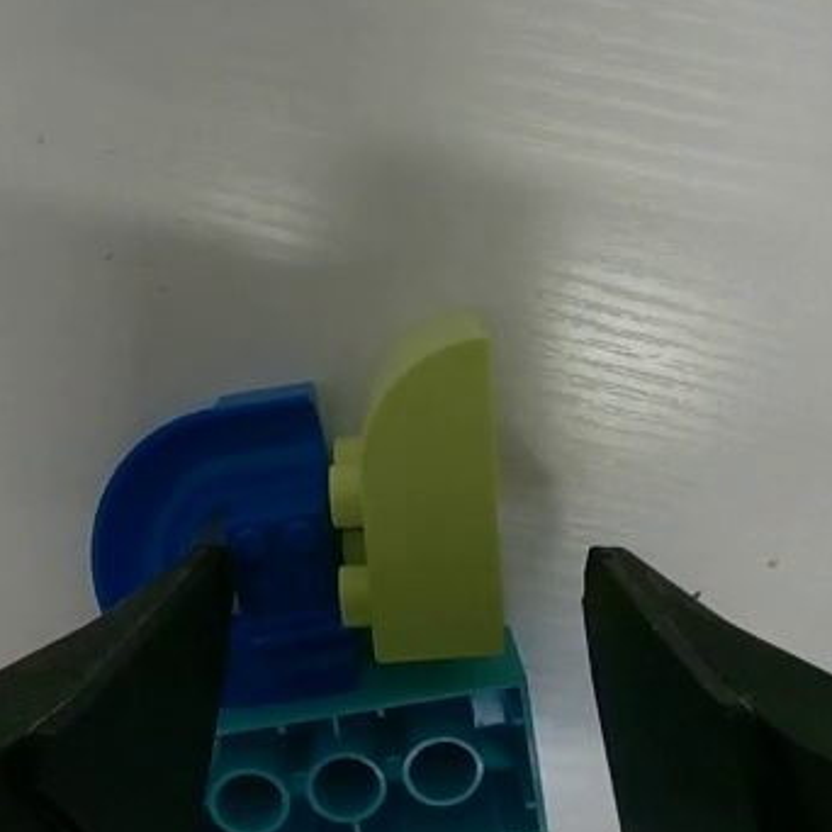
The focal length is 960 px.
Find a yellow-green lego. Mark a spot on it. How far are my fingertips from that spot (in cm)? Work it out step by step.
Where the fingertips would meet: at (405, 567), depth ≈ 14.9 cm
Yellow-green lego: at (414, 482), depth ≈ 13.4 cm
Forward = object depth − fingertip depth = 13.4 − 14.9 = -1.5 cm
Right of the fingertips ≈ 0.2 cm
Down from the fingertips ≈ -1.4 cm
Total distance = √(forward² + right² + down²) = √((-1.5)² + 0.2² + (-1.4)²) = 2.1 cm
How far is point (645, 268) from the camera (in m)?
0.16
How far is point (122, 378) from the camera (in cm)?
15.8
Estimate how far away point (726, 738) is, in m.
0.08
